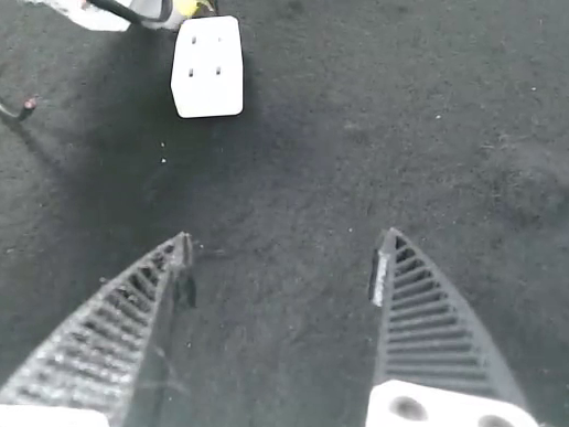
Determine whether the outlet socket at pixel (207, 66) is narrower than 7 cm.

yes

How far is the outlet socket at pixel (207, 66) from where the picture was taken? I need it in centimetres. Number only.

21.9

